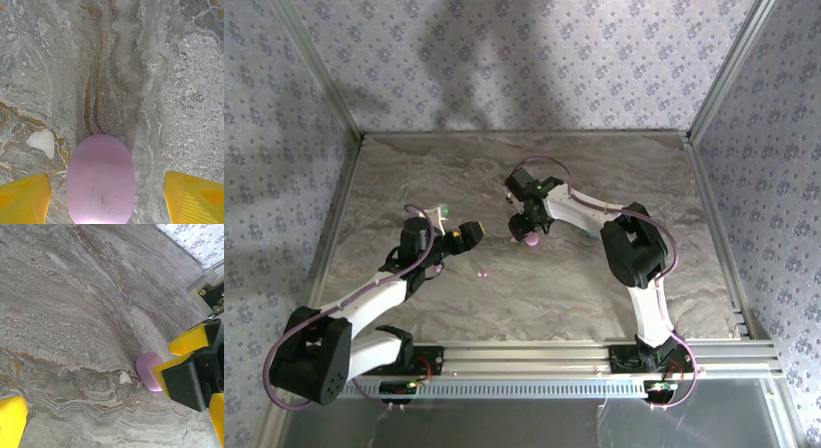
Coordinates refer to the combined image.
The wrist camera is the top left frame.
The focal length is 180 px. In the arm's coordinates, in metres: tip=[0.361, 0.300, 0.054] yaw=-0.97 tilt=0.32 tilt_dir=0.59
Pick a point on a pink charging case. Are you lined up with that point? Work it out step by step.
Pink charging case: pixel (101, 179)
Spot straight below the gripper: (107, 173)
Error right in the picture ~ -0.004 m
Error up in the picture ~ -0.004 m
Picture right, in the arm's axes = (cos(yaw), sin(yaw)) = (cos(-0.97), sin(-0.97)) = (0.565, -0.825)
Picture up, in the arm's axes = (-sin(yaw), cos(yaw)) = (0.825, 0.565)
Move = error right * picture right + error up * picture up = -0.004 * (0.565, -0.825) + (-0.004) * (0.825, 0.565) = (-0.006, 0.001) m
New position = tip + move = (0.361, 0.300) + (-0.006, 0.001) = (0.355, 0.301) m
Distance to move = sqrt((-0.006)**2 + 0.001**2) = 0.006 m
Lined up (within 0.02 m)? 0.006 < 0.02, so yes
